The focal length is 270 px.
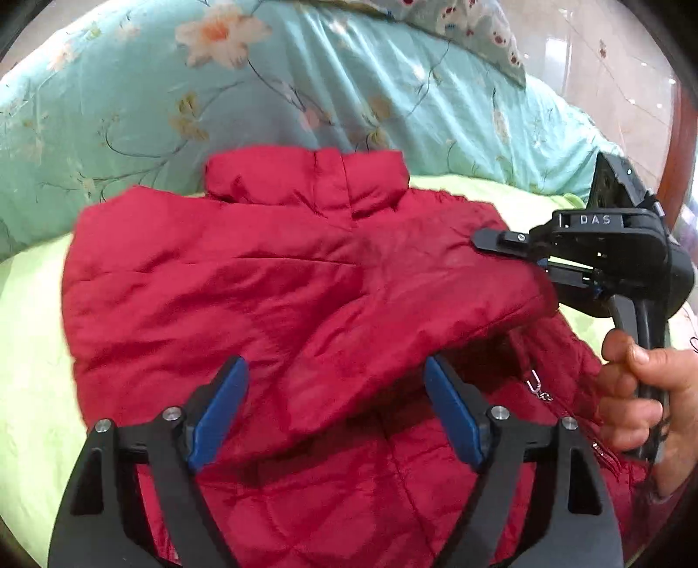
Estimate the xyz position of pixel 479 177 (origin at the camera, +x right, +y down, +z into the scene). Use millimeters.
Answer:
(292, -223, 465)

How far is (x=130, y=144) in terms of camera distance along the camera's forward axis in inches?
9.35

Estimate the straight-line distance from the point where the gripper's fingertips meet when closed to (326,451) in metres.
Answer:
0.068

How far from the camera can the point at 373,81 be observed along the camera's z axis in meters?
0.302

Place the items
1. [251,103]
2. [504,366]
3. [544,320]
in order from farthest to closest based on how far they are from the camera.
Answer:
1. [251,103]
2. [544,320]
3. [504,366]

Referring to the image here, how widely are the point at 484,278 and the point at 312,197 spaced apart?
220 mm

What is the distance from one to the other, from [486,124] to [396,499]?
59.5 cm

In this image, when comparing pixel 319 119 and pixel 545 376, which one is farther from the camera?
pixel 319 119

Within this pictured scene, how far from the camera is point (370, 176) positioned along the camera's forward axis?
322mm

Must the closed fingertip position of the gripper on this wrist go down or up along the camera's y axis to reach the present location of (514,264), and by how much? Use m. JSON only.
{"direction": "up", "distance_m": 0.050}

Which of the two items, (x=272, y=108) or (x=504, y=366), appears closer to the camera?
(x=504, y=366)

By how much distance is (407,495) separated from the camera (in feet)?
0.425

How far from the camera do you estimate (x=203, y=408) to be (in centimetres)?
7.2

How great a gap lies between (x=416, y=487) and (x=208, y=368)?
14.5 centimetres

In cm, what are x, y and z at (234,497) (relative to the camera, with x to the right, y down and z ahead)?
(-6.1, 12.5, 11.6)

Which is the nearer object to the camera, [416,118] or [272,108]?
[272,108]

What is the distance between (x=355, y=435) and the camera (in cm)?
15.4

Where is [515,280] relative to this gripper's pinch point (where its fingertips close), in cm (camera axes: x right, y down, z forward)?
(11.2, -3.9, 1.2)

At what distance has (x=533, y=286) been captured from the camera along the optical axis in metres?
0.141

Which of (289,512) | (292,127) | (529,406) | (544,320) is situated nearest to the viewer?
(289,512)

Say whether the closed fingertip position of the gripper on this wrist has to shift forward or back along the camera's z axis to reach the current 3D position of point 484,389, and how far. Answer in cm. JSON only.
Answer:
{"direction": "forward", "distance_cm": 5.7}

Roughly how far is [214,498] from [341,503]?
0.250 ft

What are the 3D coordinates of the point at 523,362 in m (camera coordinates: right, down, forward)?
(0.170, 0.069, 0.196)

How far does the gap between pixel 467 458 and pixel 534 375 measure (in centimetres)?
19.7

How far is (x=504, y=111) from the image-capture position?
406mm

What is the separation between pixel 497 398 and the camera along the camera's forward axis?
0.594 feet

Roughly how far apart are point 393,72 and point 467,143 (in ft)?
0.657
